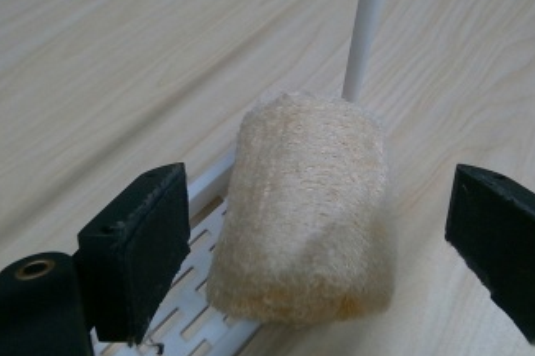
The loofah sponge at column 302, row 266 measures 5.2 cm across.
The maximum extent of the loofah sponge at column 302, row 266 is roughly 7.7 cm.
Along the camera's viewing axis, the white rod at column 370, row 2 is 12.0 cm out.
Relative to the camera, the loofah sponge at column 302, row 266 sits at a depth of 10.3 cm.
